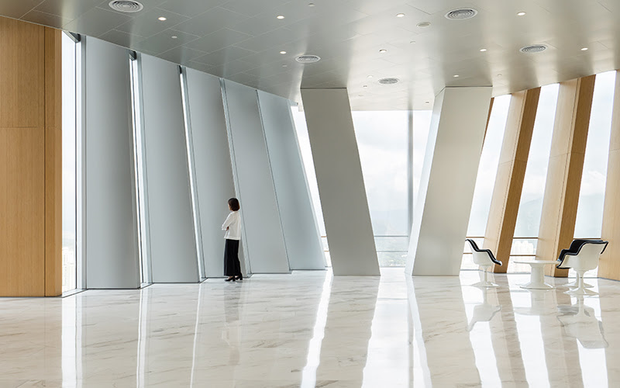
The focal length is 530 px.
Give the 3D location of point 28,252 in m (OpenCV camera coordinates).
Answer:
(-3.80, 0.79, 7.21)

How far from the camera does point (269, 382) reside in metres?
3.36

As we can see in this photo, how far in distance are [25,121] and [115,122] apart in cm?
147

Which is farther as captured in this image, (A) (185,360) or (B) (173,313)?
(B) (173,313)

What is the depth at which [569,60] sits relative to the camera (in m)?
8.88

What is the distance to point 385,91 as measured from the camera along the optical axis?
1099 cm

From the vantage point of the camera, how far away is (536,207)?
12438 mm

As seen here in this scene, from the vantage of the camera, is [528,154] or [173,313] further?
[528,154]

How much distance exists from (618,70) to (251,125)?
24.7ft

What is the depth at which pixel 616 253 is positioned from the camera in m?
10.6

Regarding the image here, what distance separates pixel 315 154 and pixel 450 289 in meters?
3.87

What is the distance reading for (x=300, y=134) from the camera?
13.7 m

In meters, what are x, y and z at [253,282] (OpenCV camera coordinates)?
(-1.05, 1.63, 9.90)

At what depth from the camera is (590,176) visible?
1156 cm

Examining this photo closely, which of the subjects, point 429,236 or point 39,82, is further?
point 429,236

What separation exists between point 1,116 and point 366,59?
5.46m

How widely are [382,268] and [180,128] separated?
6.29 m

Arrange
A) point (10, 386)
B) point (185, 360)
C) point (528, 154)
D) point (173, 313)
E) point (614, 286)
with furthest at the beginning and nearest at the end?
point (528, 154), point (614, 286), point (173, 313), point (185, 360), point (10, 386)

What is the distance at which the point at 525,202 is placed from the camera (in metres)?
12.5

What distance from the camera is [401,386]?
3.27m

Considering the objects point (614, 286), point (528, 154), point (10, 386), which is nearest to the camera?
point (10, 386)

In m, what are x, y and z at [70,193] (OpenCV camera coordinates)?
(-3.64, -0.01, 8.12)

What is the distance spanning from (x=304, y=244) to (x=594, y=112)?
702 centimetres
